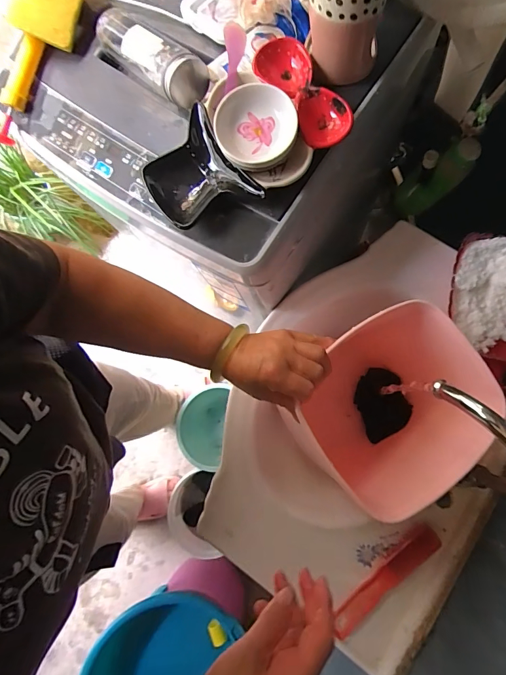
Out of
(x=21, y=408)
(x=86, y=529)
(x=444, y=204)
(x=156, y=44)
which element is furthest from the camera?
(x=444, y=204)

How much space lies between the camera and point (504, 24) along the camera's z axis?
1.260ft

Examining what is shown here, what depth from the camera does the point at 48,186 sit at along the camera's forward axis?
132.1cm

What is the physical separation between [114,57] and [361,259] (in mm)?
458

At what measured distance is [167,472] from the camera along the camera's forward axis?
1.293m

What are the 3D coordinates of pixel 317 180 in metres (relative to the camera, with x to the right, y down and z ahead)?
(0.079, -0.192, 0.434)

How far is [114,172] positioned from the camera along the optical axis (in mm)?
479

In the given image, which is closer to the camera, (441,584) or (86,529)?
(86,529)

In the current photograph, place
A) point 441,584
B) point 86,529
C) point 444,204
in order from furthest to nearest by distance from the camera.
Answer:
1. point 444,204
2. point 441,584
3. point 86,529

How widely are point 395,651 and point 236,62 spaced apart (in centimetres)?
78.9

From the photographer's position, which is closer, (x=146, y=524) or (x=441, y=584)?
(x=441, y=584)

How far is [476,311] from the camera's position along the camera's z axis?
0.572 meters

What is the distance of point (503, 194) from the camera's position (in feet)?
2.803

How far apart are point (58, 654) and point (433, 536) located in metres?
1.244

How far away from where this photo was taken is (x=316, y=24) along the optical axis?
1.284ft

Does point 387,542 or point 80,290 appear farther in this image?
point 387,542

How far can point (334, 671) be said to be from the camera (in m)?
0.686

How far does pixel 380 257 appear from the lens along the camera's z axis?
2.037 feet

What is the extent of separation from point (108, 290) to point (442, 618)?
59.2cm

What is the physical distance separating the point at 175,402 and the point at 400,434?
2.490 ft

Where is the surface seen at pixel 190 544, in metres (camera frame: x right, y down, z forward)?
(-0.160, 0.546, 1.111)

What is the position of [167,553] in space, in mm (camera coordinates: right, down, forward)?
(-251, 645, 1266)

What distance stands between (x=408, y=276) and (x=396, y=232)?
0.256ft
